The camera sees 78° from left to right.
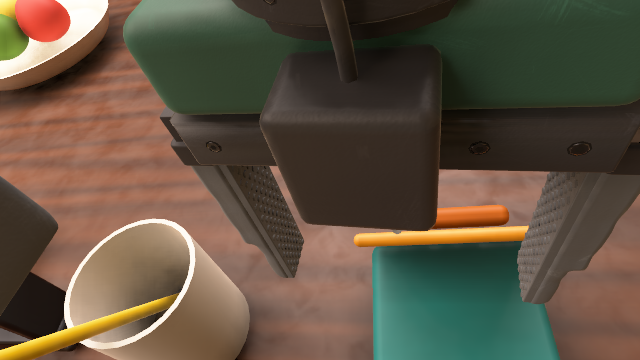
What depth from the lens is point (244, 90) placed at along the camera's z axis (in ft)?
0.303

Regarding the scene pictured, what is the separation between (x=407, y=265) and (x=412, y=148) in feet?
0.930

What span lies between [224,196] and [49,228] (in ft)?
0.263

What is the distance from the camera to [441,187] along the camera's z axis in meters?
0.439

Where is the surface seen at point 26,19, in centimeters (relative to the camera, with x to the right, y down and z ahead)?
(-54.4, -29.8, 73.2)

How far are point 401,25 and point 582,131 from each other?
4.7 centimetres

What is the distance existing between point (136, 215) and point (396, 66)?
509 mm

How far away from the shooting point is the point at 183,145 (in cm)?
13.2

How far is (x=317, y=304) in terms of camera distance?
38.6 centimetres

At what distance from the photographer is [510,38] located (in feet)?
0.229

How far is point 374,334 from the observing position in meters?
0.308

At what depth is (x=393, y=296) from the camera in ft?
1.047

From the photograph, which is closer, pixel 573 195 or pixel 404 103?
pixel 404 103

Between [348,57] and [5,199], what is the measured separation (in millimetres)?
64

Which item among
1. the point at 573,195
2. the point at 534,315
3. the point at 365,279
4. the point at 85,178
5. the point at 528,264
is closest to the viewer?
the point at 573,195

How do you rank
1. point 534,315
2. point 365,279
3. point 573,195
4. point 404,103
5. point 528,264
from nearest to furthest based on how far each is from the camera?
point 404,103 → point 573,195 → point 528,264 → point 534,315 → point 365,279

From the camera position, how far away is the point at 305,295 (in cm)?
39.4

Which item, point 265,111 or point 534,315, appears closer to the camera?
point 265,111

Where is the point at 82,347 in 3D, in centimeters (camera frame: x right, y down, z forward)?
(-24.6, 17.4, 40.9)

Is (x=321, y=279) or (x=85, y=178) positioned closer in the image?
(x=321, y=279)

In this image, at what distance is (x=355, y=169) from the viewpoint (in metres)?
0.074

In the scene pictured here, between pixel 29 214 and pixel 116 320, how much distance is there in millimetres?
239

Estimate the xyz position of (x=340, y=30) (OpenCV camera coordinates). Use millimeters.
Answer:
(3, -23, 61)
